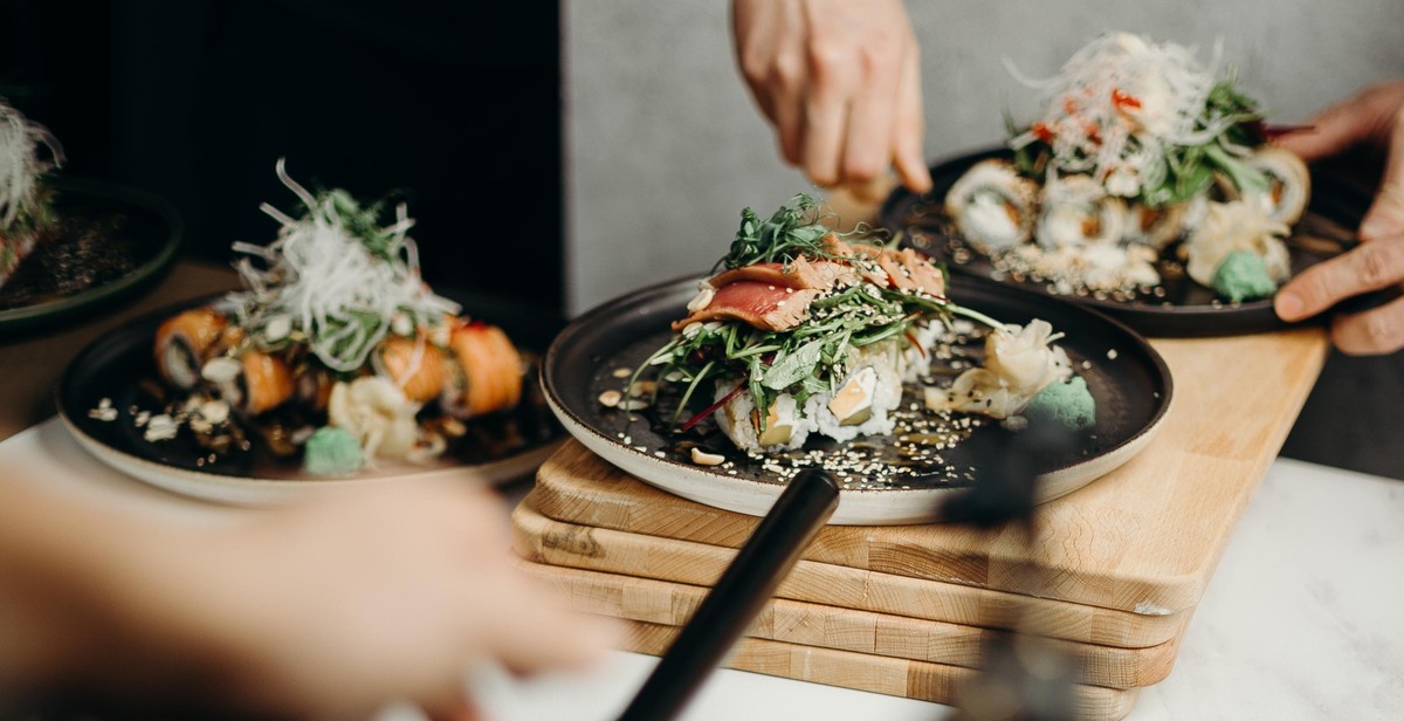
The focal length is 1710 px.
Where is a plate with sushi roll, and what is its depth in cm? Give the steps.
Pixel: (850, 377)
Endpoints: (542, 369), (1170, 390)
Apparent span = sqrt((1170 - 542)^2 + (390 - 369)^2) = 628 px
Actual span: about 27.0 cm
Distance = focal length * actual span / apparent span = 1710 * 27.0 / 628 = 73.5 cm
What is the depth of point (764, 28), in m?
0.895
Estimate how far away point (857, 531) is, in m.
0.654
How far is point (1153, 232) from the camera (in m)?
0.983
